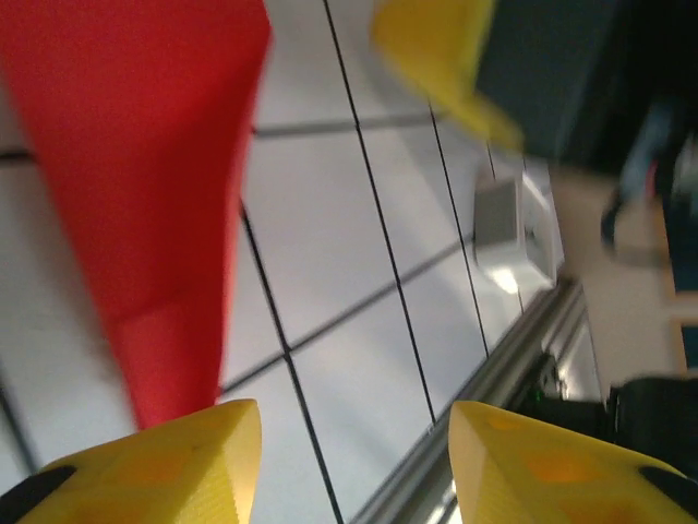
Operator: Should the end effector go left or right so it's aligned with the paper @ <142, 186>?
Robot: left
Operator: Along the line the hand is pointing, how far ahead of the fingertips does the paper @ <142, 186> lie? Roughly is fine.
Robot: 0.08 m
